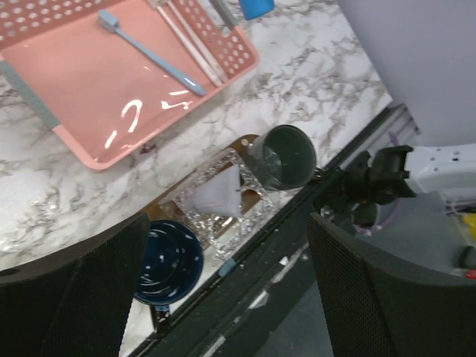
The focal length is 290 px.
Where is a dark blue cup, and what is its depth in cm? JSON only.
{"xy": [172, 262], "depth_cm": 37.9}
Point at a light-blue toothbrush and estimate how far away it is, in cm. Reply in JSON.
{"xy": [108, 20], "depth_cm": 40.4}
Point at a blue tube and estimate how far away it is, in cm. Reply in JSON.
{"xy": [253, 11], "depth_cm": 24.5}
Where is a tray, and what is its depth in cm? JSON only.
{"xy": [105, 98], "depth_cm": 40.7}
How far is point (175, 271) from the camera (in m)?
0.371
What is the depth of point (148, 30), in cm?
45.1
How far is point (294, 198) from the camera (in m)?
0.541
